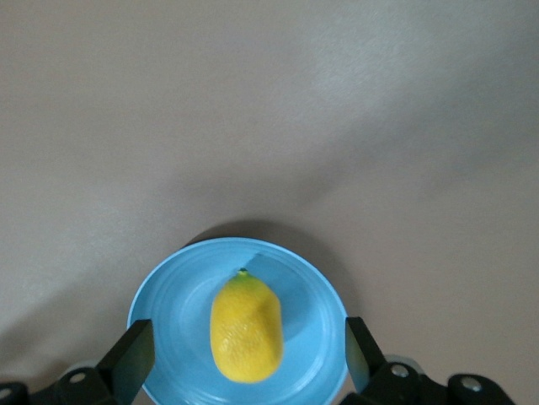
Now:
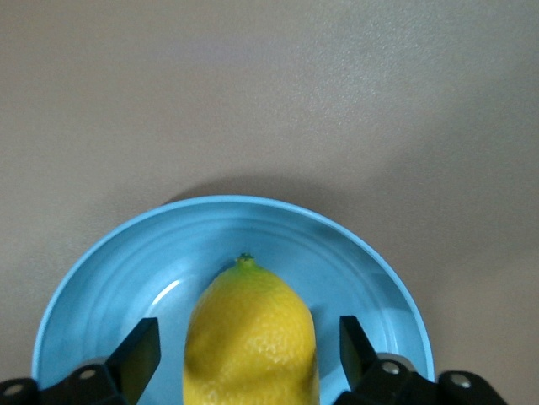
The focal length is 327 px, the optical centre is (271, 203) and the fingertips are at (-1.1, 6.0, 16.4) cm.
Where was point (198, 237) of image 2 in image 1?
[216, 256]
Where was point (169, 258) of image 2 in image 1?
[200, 267]
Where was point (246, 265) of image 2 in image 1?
[243, 275]
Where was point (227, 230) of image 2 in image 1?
[233, 253]
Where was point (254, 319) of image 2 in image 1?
[246, 305]
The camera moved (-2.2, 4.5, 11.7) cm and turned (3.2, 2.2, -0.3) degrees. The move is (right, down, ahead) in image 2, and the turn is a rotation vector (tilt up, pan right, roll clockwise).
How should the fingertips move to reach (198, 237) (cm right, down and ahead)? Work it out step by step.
In image 1: (216, 256)
Lens distortion: small
Without the rotation = (216, 256) rotated by (-3.2, -2.2, 0.3) degrees = (202, 275)
Parallax in y = 275 - 237 = 38 px
Pixels from centre = 275 - 203 = 72 px
Depth = (focal length * move down - pixels from centre * move ahead) / parallax = (327 * 4.5 - 72 * 11.7) / 38 = (1471.5 - 842.4) / 38 = 629.1 / 38 = 16.6 cm
Right of the camera = (x - centre x) * depth / focal length = (198 - 271) * 16.6 / 327 = -3.7 cm
Down from the camera = (y - centre y) * depth / focal length = (237 - 203) * 16.6 / 327 = 1.7 cm
From the fingertips = (right, down, depth) - fingertips = (-3.7, 1.7, 16.6) - (-1.1, 6.0, 16.4) = (-2.6, -4.3, 0.2) cm
Between the fingers? no
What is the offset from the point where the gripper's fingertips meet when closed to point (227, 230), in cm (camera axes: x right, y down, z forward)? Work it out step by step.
In image 1: (233, 253)
Lens distortion: small
Without the rotation = (233, 253) rotated by (-3.2, -2.2, 0.3) degrees = (219, 272)
Parallax in y = 272 - 230 = 42 px
Pixels from centre = 272 - 203 = 69 px
Depth = (focal length * move down - pixels from centre * move ahead) / parallax = (327 * 4.5 - 69 * 11.7) / 42 = (1471.5 - 807.3) / 42 = 664.2 / 42 = 15.8 cm
Right of the camera = (x - centre x) * depth / focal length = (227 - 271) * 15.8 / 327 = -2.1 cm
Down from the camera = (y - centre y) * depth / focal length = (230 - 203) * 15.8 / 327 = 1.3 cm
From the fingertips = (right, down, depth) - fingertips = (-2.1, 1.3, 15.8) - (-1.1, 6.0, 16.4) = (-1.0, -4.7, -0.6) cm
Between the fingers? no
